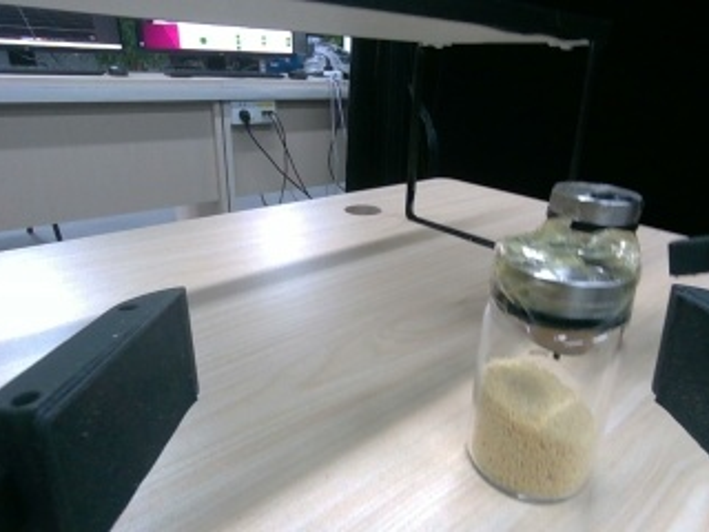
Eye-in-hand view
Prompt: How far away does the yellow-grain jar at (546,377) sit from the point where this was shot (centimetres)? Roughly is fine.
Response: 18 cm

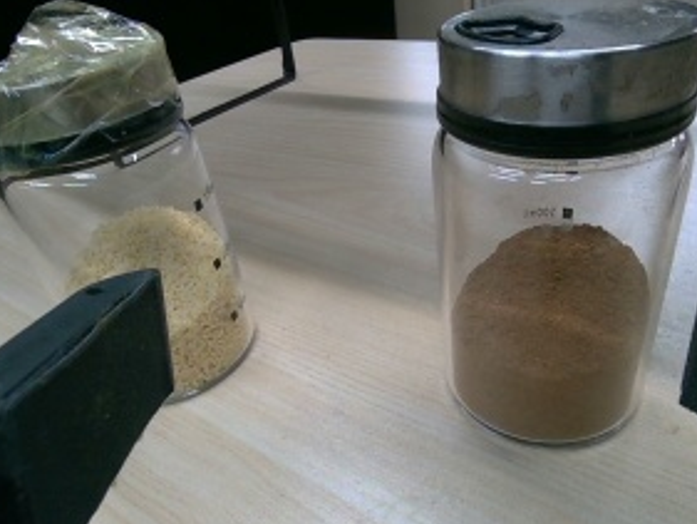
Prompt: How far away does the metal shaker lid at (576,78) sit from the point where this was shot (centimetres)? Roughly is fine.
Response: 9 cm

